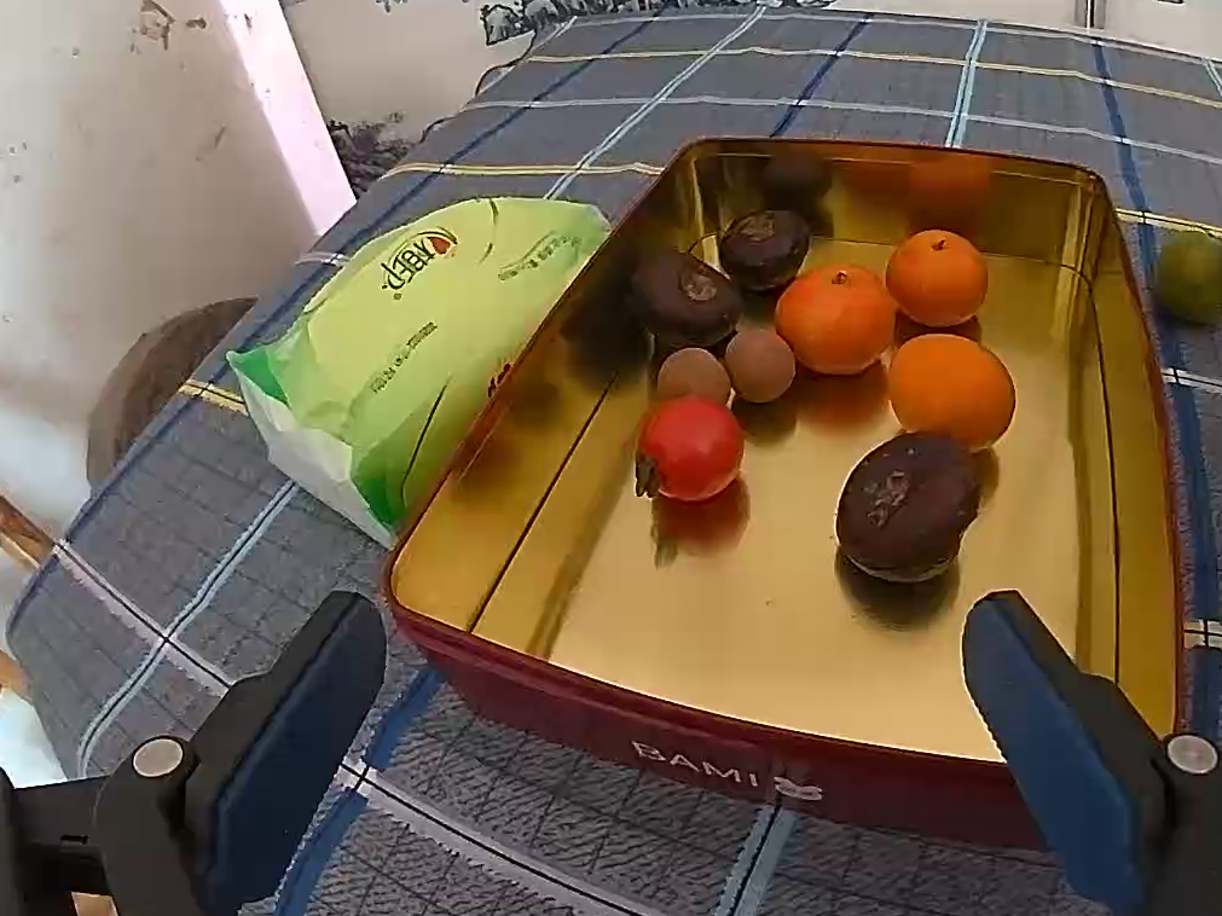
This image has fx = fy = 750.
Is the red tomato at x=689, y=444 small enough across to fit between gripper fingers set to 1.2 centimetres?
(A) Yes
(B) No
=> B
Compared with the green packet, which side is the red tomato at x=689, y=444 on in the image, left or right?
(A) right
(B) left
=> A
